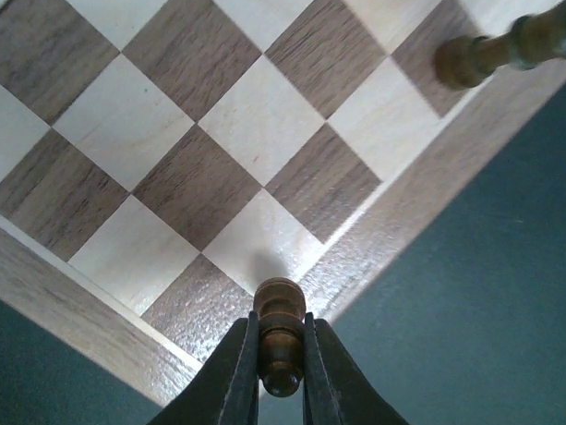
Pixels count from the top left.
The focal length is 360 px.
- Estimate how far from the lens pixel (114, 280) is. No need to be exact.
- roughly 5 inches
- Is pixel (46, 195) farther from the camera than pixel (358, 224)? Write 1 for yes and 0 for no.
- 0
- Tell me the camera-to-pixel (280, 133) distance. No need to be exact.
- roughly 5 inches
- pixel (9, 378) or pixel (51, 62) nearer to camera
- pixel (51, 62)
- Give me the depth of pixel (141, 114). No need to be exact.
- roughly 4 inches
